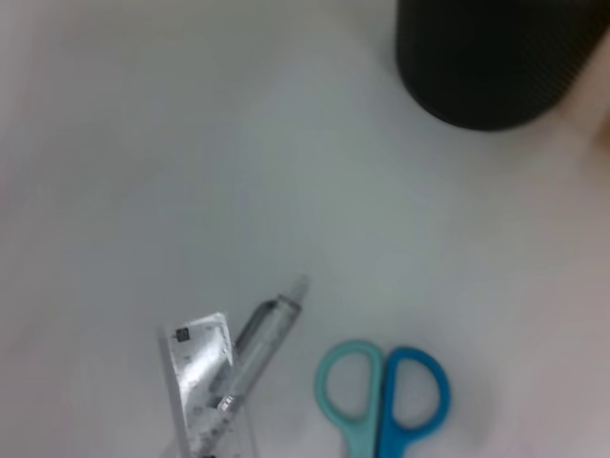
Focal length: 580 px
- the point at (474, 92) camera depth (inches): 8.5
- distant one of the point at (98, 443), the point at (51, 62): point at (51, 62)
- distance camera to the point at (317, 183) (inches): 9.9
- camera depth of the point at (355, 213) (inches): 9.7
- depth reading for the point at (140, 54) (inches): 10.8
